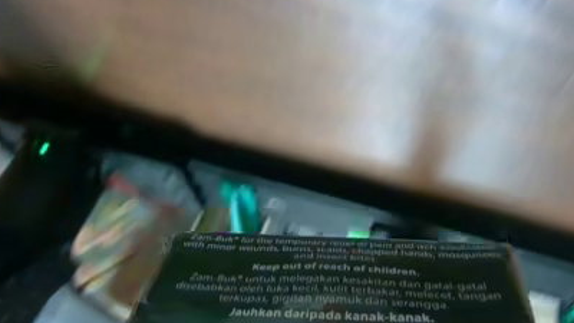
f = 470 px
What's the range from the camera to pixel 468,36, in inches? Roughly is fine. Roughly 7 inches.
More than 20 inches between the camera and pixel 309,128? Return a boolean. false
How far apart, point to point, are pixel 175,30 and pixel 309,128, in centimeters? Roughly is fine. Straight line: 8 centimeters.
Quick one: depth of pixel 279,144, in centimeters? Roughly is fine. 28 centimeters or so.
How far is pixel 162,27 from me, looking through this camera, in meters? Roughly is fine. It's roughly 0.23 meters from the lens.
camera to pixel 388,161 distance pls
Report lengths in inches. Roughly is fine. The depth is 10 inches.
